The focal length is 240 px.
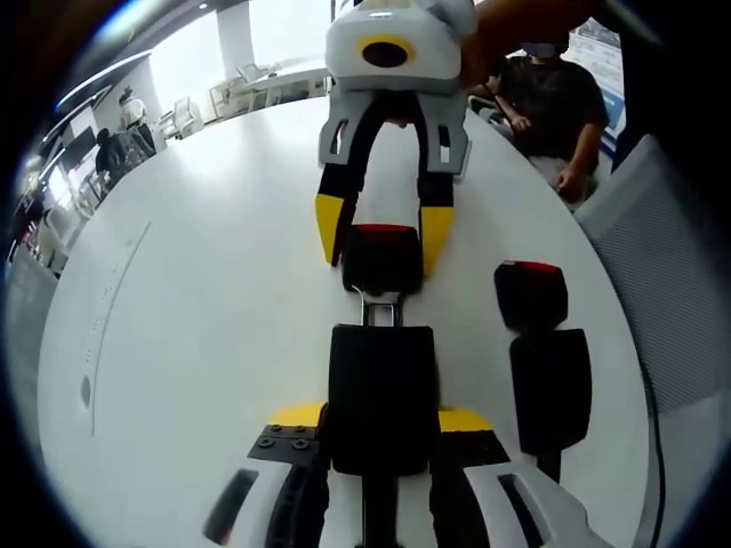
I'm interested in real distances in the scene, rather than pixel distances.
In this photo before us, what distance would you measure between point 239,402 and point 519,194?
1.084ft

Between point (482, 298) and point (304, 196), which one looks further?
point (304, 196)

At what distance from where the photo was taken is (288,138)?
0.304 meters

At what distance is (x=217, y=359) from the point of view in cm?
13.7

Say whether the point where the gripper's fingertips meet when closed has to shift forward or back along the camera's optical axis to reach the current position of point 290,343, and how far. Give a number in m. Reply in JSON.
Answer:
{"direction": "forward", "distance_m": 0.030}

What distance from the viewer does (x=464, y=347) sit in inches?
5.66

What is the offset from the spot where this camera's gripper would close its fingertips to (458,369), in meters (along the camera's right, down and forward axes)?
(0.047, -0.011, 0.021)

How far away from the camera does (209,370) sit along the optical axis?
0.133 meters

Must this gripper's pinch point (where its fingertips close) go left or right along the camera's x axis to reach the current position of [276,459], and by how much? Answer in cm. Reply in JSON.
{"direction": "left", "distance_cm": 3.6}

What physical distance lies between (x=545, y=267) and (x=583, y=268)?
101 millimetres

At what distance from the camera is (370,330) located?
113mm

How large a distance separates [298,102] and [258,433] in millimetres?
654

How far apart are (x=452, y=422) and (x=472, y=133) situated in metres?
0.419

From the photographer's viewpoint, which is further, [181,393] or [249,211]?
[249,211]

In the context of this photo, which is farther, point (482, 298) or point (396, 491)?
point (482, 298)

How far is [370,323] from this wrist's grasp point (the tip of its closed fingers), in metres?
0.053

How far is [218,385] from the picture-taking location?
0.128 metres

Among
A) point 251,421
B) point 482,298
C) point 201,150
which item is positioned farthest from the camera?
point 201,150

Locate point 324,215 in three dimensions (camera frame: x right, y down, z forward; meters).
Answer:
(-0.034, -0.051, 0.154)

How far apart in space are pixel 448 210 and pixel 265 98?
2.180 m

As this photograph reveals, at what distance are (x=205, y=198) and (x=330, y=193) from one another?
0.701 ft

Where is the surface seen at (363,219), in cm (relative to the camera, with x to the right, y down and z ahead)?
(-1.1, -6.1, 20.0)

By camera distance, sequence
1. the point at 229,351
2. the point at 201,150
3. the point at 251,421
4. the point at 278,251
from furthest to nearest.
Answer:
the point at 201,150 > the point at 278,251 > the point at 229,351 > the point at 251,421

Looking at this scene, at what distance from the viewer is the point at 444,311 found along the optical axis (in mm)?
157

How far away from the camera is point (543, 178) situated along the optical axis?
26.0cm

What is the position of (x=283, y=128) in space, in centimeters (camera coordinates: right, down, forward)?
(-16.3, -28.8, 33.3)

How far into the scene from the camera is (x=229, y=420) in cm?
11.7
